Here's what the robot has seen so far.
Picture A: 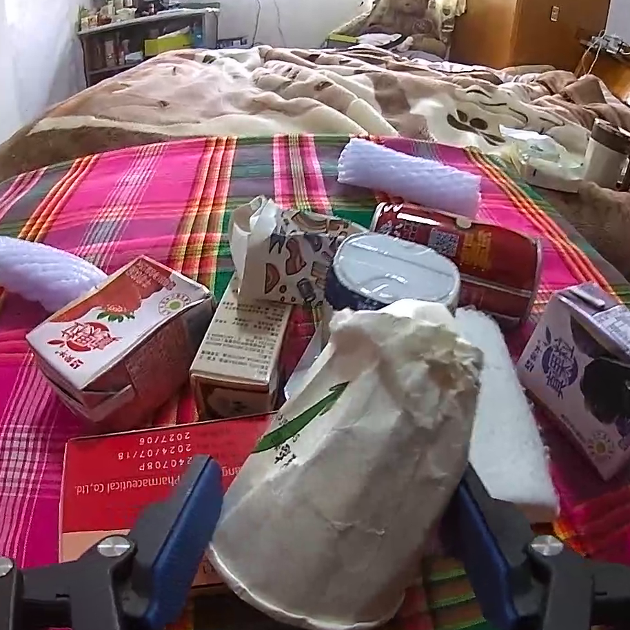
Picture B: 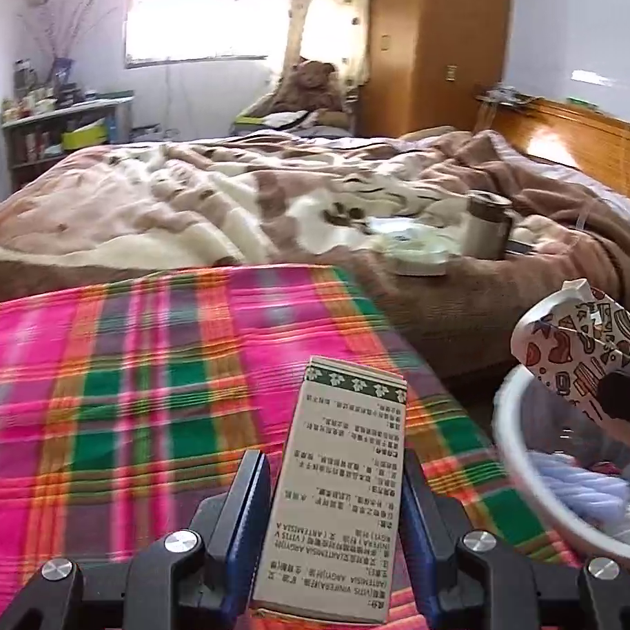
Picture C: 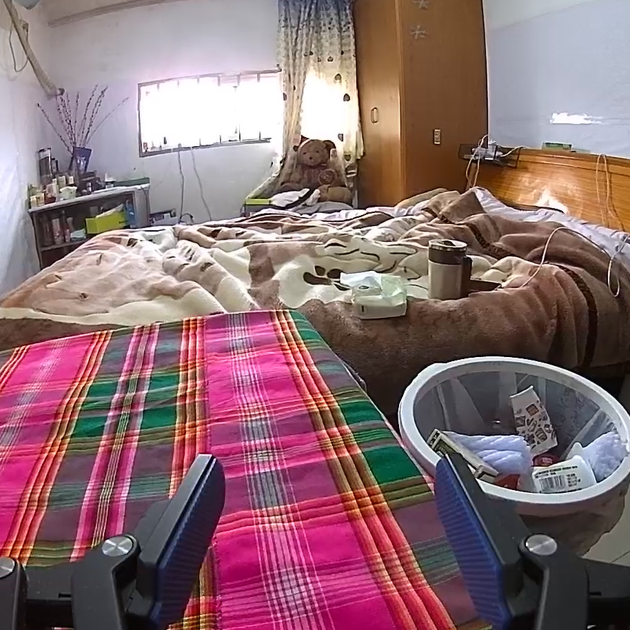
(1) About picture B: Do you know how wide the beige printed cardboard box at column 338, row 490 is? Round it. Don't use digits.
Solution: three centimetres
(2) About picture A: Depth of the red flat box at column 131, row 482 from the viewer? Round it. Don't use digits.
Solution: thirteen centimetres
